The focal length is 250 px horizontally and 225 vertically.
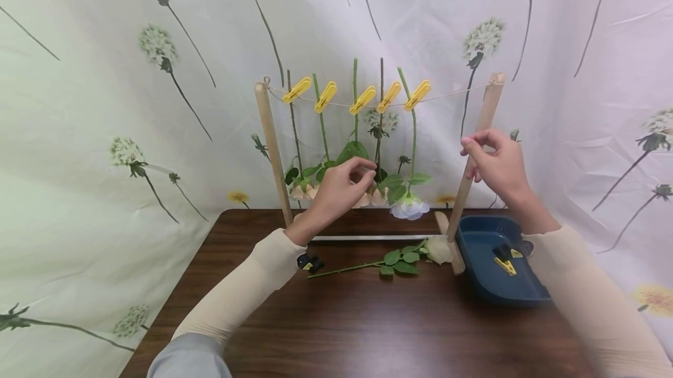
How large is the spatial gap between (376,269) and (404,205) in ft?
0.65

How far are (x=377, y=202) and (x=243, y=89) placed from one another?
14.96 inches

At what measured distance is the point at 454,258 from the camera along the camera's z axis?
62.0cm

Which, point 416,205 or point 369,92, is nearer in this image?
point 369,92

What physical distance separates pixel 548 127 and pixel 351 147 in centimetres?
47.5

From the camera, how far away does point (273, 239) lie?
367 mm

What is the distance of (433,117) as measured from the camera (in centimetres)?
53.7

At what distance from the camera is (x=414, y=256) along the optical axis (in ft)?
2.02

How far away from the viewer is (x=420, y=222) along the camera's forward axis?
73.6 centimetres

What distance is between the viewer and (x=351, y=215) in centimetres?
72.7

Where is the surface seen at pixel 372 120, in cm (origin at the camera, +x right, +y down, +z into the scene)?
(4.7, -15.4, 50.6)

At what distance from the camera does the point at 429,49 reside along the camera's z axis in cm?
46.8

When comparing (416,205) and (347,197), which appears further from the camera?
(416,205)

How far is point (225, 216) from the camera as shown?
30.54 inches

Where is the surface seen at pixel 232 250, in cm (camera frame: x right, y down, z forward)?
(-30.9, 18.3, 67.0)

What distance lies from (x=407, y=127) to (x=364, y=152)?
118 millimetres

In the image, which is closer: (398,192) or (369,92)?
(369,92)

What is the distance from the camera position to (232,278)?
35.3 centimetres

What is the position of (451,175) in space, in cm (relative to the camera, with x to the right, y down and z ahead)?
(26.1, -3.8, 64.3)

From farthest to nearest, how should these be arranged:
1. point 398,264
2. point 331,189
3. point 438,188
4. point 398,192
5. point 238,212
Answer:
point 238,212
point 438,188
point 398,264
point 398,192
point 331,189

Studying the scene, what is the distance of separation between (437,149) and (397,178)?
13.7cm

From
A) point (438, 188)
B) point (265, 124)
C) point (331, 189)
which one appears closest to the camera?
point (331, 189)

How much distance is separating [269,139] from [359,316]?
1.439 ft
